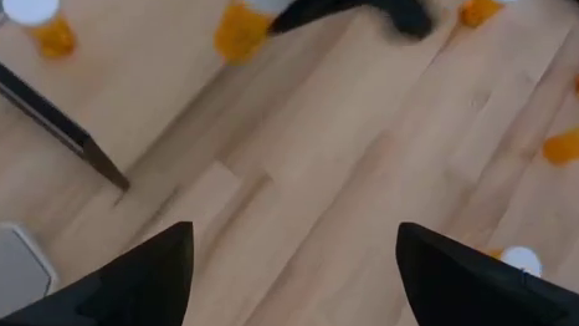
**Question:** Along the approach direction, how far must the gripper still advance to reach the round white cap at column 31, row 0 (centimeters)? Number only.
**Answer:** 27.7

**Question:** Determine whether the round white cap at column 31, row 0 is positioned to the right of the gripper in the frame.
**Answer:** no

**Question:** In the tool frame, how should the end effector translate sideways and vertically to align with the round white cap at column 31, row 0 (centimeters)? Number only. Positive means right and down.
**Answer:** (-21.2, -7.9)

